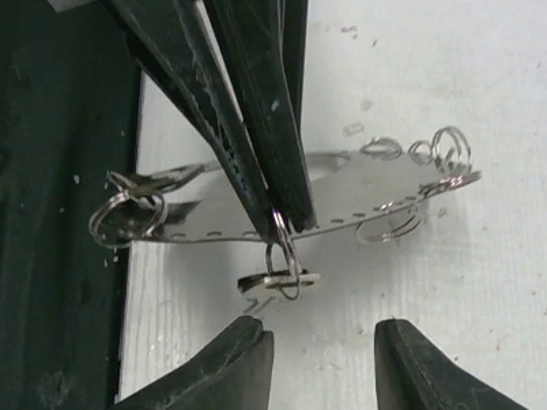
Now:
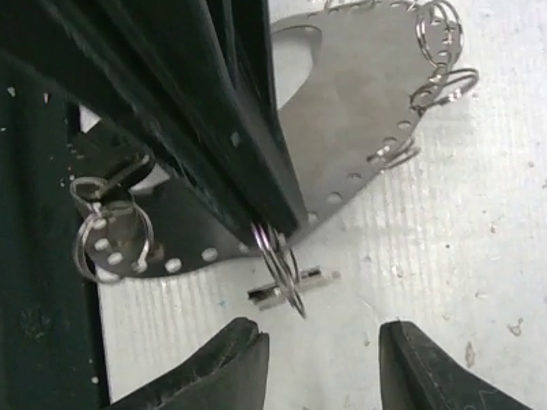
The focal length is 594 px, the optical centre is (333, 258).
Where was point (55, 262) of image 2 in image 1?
[82, 333]
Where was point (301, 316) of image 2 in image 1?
out of view
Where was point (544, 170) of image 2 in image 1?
[546, 299]
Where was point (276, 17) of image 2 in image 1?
[315, 146]
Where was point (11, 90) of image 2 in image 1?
[76, 178]
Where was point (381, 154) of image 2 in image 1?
moved
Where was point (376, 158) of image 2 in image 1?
moved
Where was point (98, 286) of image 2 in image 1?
[122, 362]
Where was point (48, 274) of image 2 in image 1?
[76, 345]
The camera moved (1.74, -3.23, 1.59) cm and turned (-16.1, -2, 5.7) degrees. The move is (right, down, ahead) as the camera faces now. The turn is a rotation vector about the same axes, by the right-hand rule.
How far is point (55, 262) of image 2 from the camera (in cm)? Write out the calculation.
Same point in image 1: (82, 333)
Lens distortion: small
Corrected for the turn = (82, 333) rotated by (16.1, 2, -5.7) degrees = (107, 189)
Disparity in y = 189 - 262 = -73 px
Pixels from centre = 189 - 258 = -69 px
Depth = (focal length × move down - pixels from centre × move ahead) / disparity = (594 × (-3.23) - (-69) × 1.59) / (-73) = (-1918.62 - (-109.71)) / (-73) = -1808.91 / (-73) = 24.8 cm
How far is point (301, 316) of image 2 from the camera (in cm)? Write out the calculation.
Same point in image 1: out of view, so can't triangulate
Depth by eye ≈ 25.6 cm
